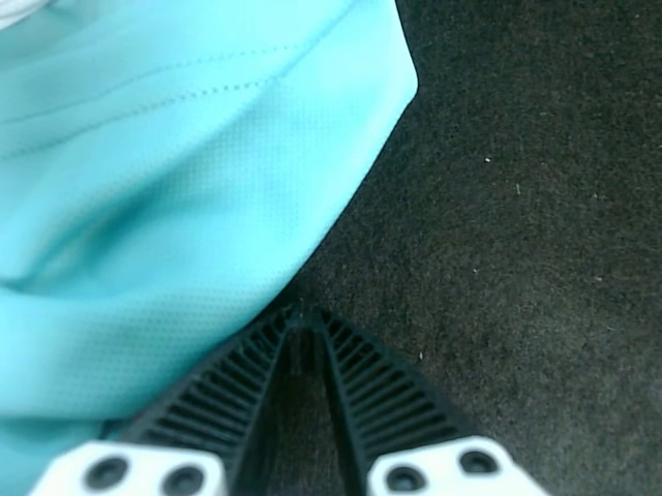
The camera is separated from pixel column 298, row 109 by 132 millimetres.
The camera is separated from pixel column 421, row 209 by 155 millimetres.
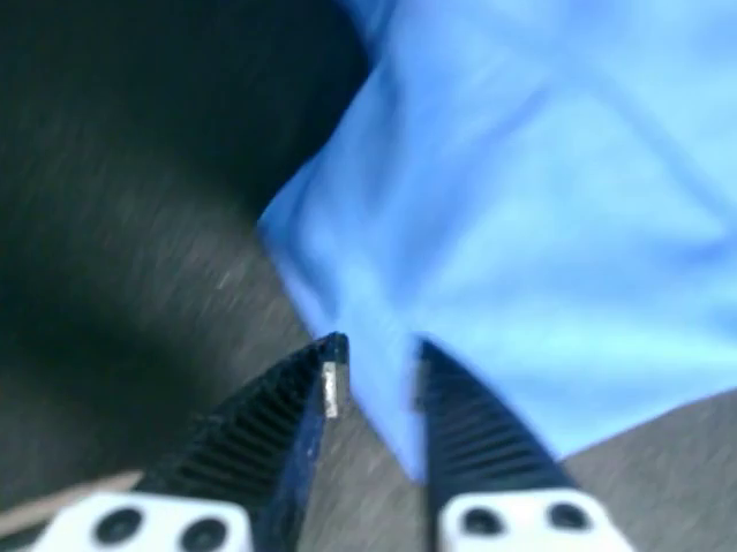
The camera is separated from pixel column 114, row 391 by 165 millimetres.
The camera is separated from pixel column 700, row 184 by 150 millimetres.
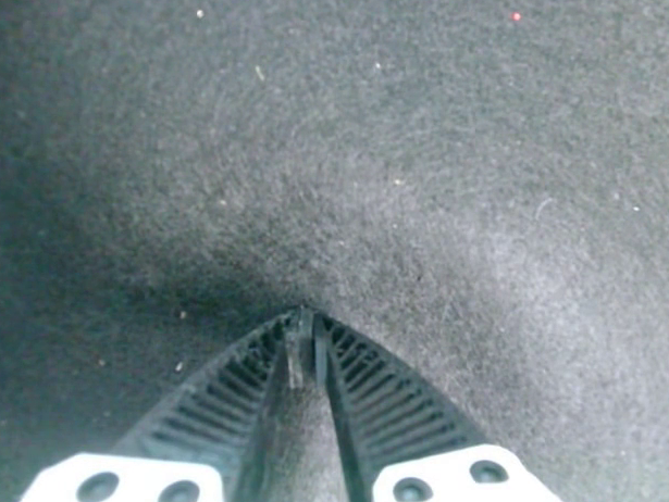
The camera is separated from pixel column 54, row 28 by 116 millimetres.
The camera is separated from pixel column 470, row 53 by 130 millimetres.
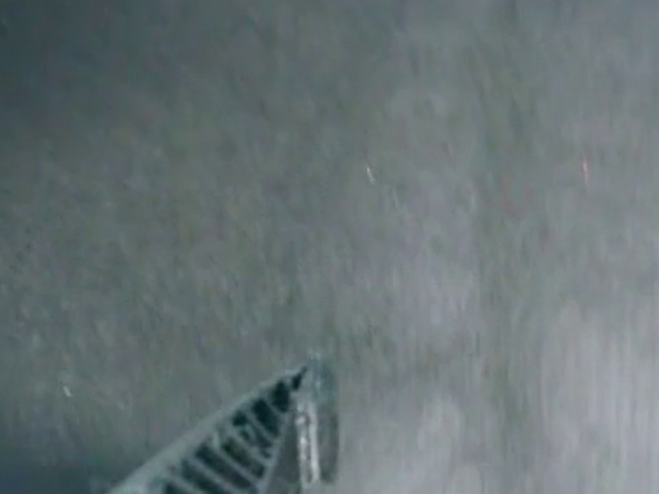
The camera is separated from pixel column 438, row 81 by 258 millimetres.
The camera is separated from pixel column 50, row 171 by 263 millimetres.
